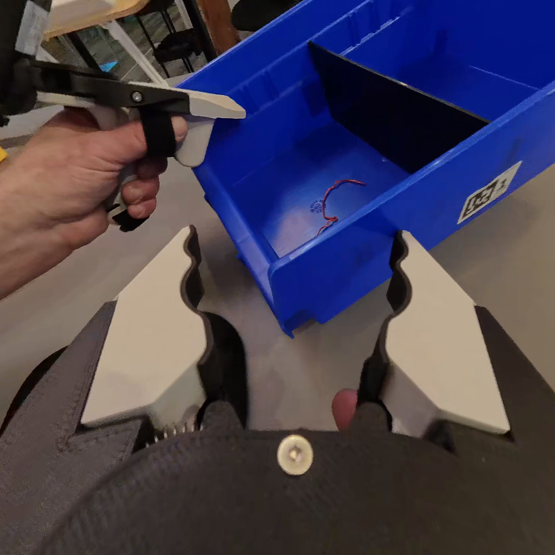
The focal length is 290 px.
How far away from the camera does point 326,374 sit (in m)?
0.203

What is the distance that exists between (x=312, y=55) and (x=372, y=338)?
0.810ft

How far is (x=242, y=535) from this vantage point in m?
0.044

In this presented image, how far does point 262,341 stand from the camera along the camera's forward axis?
0.230 meters

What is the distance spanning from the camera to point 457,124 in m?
0.150

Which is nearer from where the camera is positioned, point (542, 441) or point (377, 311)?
point (542, 441)

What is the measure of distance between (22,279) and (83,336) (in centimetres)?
19.8

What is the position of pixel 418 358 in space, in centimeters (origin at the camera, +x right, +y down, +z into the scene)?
(3.5, 2.0, 7.1)

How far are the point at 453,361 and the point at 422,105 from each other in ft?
0.543

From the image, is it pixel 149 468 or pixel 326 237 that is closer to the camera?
pixel 149 468

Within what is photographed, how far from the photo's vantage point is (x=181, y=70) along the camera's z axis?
287.3cm

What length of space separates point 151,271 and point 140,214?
0.184 metres

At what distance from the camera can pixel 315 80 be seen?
0.848 ft

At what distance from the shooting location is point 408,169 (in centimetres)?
22.1

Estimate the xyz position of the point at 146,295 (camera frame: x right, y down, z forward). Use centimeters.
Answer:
(-3.9, 0.5, 9.2)

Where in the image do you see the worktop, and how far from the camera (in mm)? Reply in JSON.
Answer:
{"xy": [547, 302], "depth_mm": 185}

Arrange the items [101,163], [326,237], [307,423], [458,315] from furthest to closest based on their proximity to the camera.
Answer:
[101,163]
[307,423]
[326,237]
[458,315]

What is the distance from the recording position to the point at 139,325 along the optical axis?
0.082 metres
